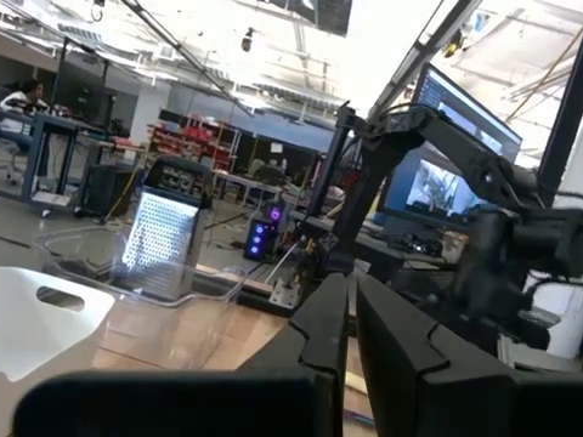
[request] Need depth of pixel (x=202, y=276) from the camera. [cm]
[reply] 61.8 cm
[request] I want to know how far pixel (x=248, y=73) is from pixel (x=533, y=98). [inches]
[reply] 117.5 in
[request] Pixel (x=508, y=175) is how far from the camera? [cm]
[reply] 46.4 cm
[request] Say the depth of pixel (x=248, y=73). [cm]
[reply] 448.5 cm
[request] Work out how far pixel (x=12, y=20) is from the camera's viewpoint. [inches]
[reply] 177.5 in
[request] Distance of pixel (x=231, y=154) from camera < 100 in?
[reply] no
